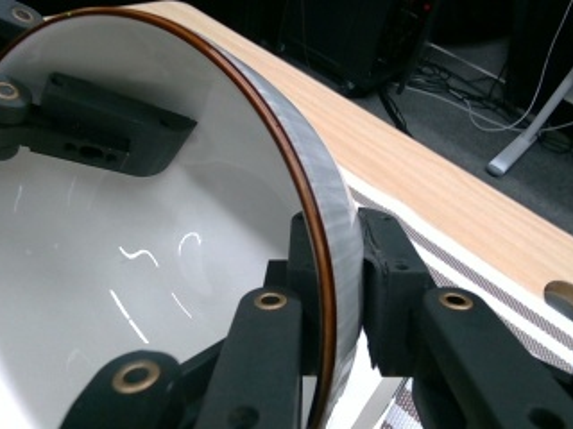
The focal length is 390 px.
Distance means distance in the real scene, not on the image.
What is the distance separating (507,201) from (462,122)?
1.563 m

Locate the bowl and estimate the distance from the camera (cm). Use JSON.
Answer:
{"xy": [108, 269], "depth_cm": 16.1}

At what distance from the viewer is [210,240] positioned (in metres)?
0.147

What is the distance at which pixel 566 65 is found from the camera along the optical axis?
1.491 m

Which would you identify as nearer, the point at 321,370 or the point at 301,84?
the point at 321,370

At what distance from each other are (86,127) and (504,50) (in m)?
2.159

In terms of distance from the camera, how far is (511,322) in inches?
9.86

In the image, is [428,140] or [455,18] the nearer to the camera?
[428,140]

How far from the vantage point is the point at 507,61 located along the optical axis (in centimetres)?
173.1

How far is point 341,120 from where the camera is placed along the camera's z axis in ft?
1.253

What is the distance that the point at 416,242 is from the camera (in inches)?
11.25

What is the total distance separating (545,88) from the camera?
1.599 m

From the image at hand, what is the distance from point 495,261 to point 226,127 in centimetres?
25.6

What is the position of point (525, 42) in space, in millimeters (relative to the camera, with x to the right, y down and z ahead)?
(1040, -752, 1626)

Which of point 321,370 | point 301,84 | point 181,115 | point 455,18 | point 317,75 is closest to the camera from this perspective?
point 321,370

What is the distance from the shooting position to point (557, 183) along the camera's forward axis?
1.553 m

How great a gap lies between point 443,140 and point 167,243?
1.634 m

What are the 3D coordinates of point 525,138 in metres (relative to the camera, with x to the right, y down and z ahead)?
(1.041, -0.331, 1.632)
